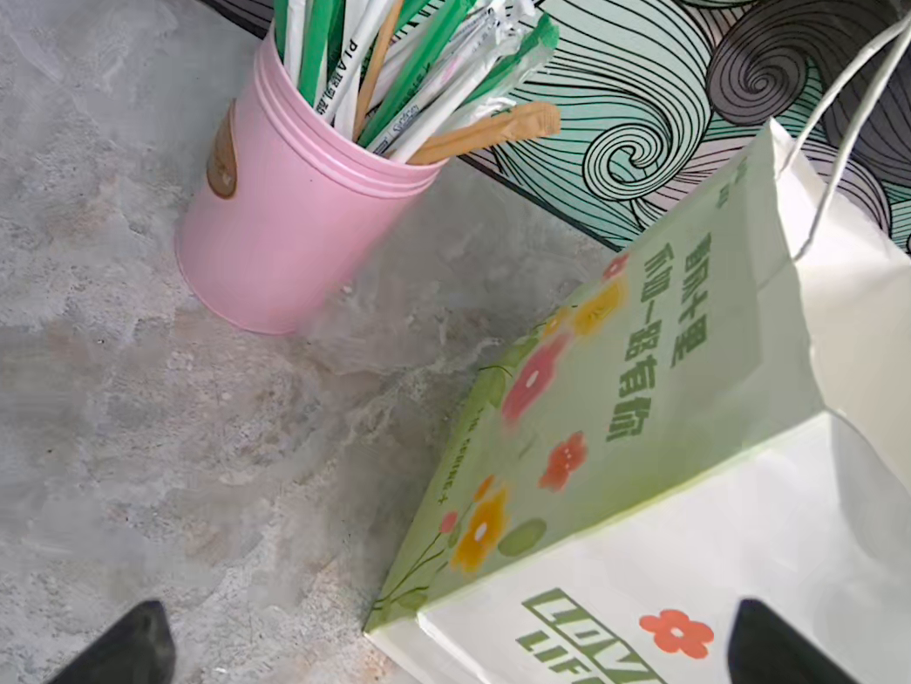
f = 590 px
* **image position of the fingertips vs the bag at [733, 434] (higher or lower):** lower
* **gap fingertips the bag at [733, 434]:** 0.116m
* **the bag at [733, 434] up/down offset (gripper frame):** down: 0.029m
